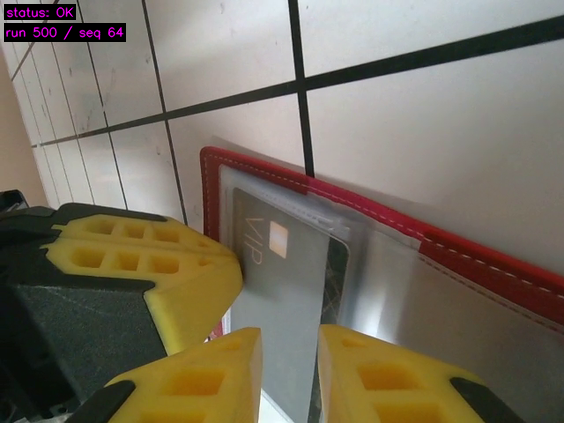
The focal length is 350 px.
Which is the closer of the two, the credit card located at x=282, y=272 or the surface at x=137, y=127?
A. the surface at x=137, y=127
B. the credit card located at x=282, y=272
B. the credit card located at x=282, y=272
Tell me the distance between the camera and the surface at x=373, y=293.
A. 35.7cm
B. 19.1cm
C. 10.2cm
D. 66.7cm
C. 10.2cm
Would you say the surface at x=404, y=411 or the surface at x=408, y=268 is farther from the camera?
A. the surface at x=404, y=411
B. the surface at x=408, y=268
B. the surface at x=408, y=268
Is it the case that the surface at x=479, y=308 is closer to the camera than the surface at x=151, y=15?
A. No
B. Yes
B. Yes
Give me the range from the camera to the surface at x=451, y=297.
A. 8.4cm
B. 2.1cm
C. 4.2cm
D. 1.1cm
A. 8.4cm
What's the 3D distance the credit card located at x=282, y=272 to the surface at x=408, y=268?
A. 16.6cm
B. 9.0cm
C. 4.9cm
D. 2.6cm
C. 4.9cm
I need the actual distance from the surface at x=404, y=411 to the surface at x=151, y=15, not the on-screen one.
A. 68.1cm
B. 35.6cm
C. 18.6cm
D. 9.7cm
C. 18.6cm
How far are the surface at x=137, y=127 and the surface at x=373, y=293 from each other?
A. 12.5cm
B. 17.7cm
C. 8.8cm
B. 17.7cm
